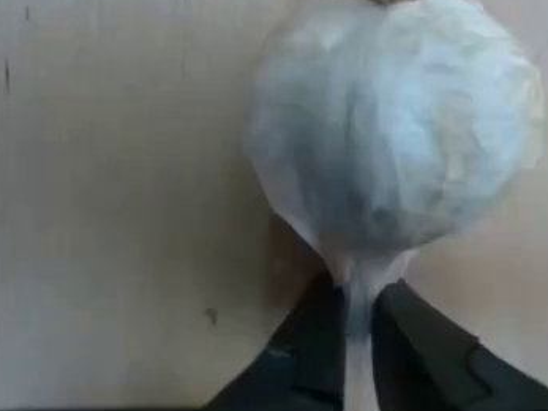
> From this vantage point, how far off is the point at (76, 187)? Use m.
Maybe 0.115 m.
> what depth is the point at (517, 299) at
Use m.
That's 0.104 m.
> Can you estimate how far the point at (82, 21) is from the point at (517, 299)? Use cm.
Estimated: 10.7 cm.
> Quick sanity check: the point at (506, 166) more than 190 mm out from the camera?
Nope
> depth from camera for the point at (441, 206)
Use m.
Approximately 0.084 m.
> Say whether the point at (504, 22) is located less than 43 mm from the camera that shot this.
Nope
